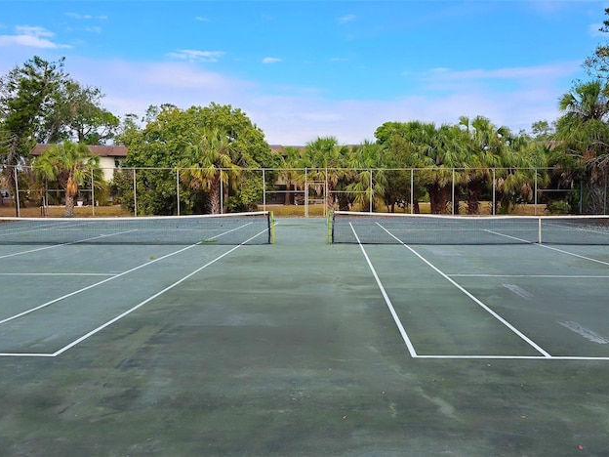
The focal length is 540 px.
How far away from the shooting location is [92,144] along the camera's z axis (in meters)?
78.3

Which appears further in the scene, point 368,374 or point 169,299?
point 169,299

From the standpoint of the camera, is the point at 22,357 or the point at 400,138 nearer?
the point at 22,357

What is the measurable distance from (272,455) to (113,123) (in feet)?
271

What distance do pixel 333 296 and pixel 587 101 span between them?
28.3 metres

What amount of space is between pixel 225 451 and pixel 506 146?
34673 mm

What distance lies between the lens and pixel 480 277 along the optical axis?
39.1 ft

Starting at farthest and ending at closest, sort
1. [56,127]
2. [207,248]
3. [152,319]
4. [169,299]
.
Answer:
[56,127]
[207,248]
[169,299]
[152,319]

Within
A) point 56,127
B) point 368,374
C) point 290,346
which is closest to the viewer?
point 368,374

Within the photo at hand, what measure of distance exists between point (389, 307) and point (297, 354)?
9.73 feet

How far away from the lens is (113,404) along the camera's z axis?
487cm

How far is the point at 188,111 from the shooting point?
136 feet

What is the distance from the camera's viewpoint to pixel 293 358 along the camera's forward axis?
6.22m

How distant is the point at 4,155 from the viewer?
166 feet

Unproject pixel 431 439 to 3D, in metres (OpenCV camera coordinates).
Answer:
(0.99, 1.64, 4.17)

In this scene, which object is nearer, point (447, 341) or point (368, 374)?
point (368, 374)

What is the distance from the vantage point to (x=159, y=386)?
532cm

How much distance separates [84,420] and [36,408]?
602 millimetres

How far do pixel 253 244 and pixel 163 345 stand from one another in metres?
12.4

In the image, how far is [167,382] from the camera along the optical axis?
5.43 meters

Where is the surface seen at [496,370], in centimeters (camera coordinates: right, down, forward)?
(208, 154, 581)

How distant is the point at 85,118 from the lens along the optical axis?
72.7 metres

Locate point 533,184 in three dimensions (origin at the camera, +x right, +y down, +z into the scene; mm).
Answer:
(15039, -2918, 35302)
